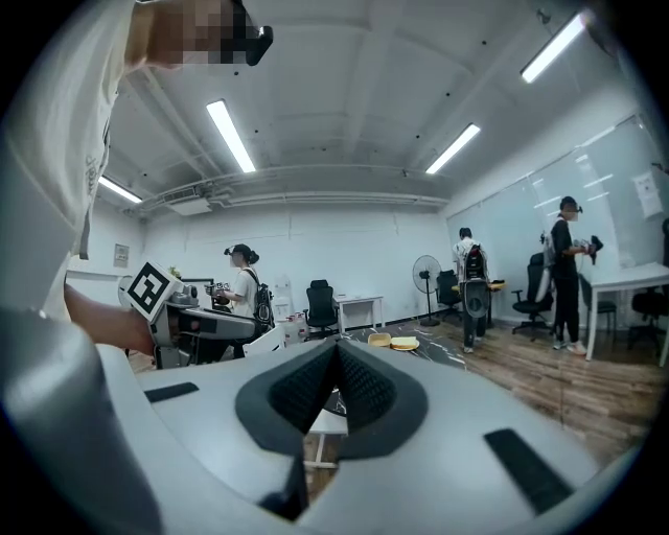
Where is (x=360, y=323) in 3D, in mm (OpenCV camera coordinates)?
(470, 1163, 3081)

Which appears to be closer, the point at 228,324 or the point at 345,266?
the point at 228,324

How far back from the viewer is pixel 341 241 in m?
3.23

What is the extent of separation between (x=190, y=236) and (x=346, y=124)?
400.8 centimetres

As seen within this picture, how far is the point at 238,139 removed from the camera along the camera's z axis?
4.498ft

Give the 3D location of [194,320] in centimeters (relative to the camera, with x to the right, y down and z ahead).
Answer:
(-17.1, 6.5, 14.7)

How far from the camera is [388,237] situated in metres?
3.37

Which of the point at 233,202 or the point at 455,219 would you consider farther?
the point at 455,219

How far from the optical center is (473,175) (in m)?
2.37

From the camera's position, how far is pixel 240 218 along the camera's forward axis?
10.014 ft

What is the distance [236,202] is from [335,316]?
2860mm

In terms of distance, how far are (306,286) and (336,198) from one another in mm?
1811

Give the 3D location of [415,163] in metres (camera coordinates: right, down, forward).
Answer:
(1.721, -2.248, 2.907)

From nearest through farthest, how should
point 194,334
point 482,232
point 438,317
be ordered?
point 194,334
point 482,232
point 438,317

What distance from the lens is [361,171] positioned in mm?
2969

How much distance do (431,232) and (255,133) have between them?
13.843 ft

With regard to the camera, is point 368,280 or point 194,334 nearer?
point 194,334

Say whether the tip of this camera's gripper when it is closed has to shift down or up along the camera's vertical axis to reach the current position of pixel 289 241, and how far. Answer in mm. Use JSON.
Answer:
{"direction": "up", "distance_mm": 542}

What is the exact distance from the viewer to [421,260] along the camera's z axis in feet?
9.52

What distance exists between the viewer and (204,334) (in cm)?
14.7

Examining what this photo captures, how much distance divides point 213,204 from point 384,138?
12.679ft

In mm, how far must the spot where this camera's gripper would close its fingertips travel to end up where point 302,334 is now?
2897

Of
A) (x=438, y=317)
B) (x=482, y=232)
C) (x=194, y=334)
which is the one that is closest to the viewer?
(x=194, y=334)

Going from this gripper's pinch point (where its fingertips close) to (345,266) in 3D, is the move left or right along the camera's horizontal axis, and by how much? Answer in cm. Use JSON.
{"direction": "right", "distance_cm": 18.0}

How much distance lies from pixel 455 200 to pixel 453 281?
187.8 centimetres

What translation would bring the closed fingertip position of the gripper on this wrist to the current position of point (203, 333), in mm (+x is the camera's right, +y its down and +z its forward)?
(-151, 27, 40)

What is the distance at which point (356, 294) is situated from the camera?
3138 millimetres
